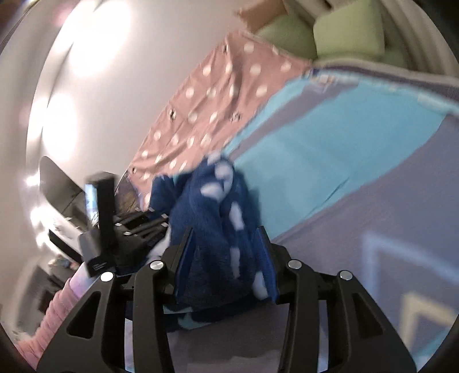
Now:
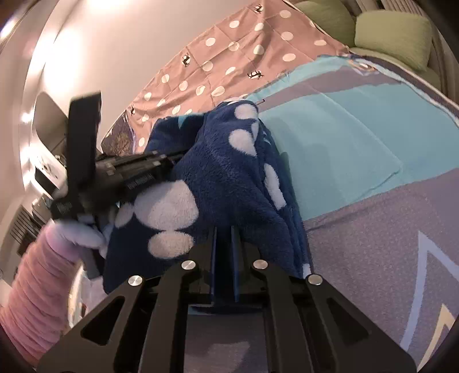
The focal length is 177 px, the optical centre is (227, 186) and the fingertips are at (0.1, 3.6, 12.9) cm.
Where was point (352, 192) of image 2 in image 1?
[302, 212]
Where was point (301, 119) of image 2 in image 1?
[267, 156]
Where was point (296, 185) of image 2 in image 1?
[263, 213]
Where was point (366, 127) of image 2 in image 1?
[318, 147]
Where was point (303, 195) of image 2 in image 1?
[267, 221]
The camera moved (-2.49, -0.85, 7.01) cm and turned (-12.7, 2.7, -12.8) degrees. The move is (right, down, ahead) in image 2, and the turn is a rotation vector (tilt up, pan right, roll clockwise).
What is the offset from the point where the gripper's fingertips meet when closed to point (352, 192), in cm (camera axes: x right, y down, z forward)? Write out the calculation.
Same point in image 1: (302, 212)
Lens distortion: too large to triangulate
Depth: about 11.4 cm
Right of the camera: about 10.0 cm
Down from the camera: about 0.5 cm
Offset = (right, down, depth) - fingertips = (10.0, 0.5, 11.4) - (0.1, 3.6, 12.9) = (9.9, -3.1, -1.5) cm
Between the fingers? no
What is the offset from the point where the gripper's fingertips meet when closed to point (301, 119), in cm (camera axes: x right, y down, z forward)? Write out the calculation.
Same point in image 1: (267, 156)
Lens distortion: too large to triangulate
Depth: about 21.4 cm
Right of the camera: about 10.2 cm
Down from the camera: about -9.2 cm
Offset = (right, down, depth) - fingertips = (10.2, -9.2, 21.4) - (0.1, 3.6, 12.9) = (10.1, -12.8, 8.5) cm
Between the fingers? no
